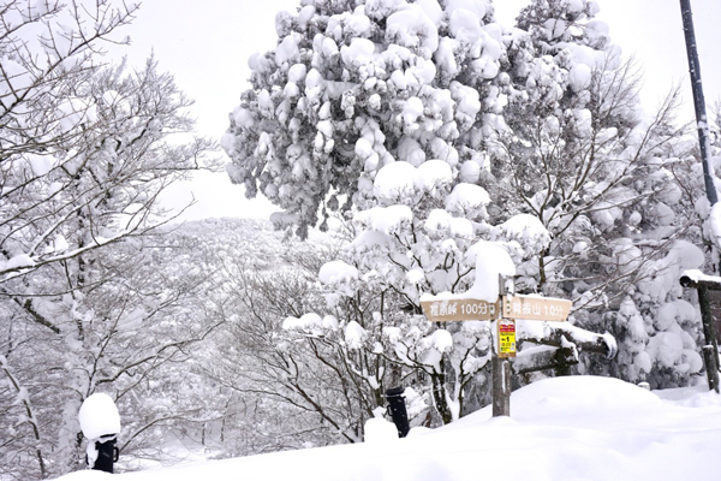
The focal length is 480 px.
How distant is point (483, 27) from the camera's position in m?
10.9

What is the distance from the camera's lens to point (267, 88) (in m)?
10.5

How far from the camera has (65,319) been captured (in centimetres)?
899

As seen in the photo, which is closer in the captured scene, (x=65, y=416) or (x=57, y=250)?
(x=57, y=250)

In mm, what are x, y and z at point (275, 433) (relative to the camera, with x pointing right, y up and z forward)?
(-2229, -5075, 12609)

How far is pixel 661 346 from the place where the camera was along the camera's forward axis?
10.3 meters

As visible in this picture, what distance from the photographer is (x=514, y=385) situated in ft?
37.8

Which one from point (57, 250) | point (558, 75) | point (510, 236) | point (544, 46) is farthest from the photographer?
point (544, 46)

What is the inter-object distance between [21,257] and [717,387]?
9.59 metres

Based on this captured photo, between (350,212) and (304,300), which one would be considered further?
(304,300)

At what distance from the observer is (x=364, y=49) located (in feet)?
29.3

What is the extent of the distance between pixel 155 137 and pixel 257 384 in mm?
8143

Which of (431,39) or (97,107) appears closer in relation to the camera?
(97,107)

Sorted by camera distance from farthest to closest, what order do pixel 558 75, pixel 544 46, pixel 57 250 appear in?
1. pixel 544 46
2. pixel 558 75
3. pixel 57 250

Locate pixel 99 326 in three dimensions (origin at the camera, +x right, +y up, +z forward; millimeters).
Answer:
(-4854, -1596, 8898)

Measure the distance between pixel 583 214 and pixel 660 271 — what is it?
86.2 inches

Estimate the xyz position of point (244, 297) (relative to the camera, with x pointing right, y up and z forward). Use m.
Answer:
(-3.10, -1.53, 12.81)

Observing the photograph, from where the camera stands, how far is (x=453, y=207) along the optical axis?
7.54 metres

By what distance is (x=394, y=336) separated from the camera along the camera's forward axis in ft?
22.9

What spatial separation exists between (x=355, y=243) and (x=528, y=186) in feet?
14.3

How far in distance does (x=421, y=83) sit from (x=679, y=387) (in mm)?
8428

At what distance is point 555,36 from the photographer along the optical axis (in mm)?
12867

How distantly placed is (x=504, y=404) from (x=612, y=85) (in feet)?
26.1
